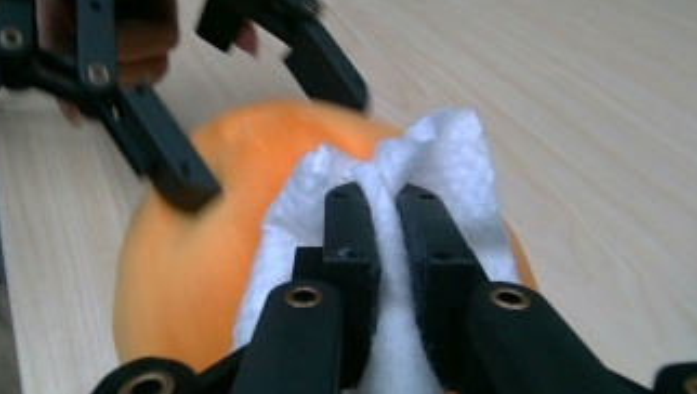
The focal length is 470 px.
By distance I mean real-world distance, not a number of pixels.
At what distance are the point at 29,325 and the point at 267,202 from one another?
149 millimetres

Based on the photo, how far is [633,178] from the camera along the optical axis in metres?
0.270

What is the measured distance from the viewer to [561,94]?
0.323 metres

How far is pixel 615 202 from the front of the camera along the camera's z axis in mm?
257

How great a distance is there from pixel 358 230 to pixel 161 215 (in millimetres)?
69

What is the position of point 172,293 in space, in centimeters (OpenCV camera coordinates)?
(-4.0, 2.2, 10.6)

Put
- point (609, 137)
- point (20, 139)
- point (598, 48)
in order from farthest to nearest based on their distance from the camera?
point (598, 48) → point (609, 137) → point (20, 139)

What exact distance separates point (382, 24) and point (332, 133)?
10.73 inches

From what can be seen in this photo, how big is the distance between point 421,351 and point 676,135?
0.980 ft

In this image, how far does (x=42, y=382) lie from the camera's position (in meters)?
0.178

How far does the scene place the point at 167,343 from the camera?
102 millimetres

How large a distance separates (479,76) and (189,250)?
0.277 m

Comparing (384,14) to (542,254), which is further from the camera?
(384,14)

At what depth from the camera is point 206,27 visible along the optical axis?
0.200 m

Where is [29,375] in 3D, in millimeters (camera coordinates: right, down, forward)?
(-125, 70, 180)

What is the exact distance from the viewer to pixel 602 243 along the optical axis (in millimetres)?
237

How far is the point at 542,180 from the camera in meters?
0.266

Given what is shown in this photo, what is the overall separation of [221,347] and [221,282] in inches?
0.53

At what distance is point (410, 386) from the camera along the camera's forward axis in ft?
0.245

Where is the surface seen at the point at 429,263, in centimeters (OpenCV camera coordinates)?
(1.2, 1.0, 7.3)

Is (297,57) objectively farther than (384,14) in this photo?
No

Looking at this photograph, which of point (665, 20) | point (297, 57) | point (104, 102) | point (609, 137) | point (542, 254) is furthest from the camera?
point (665, 20)

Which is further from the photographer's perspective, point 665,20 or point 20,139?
point 665,20
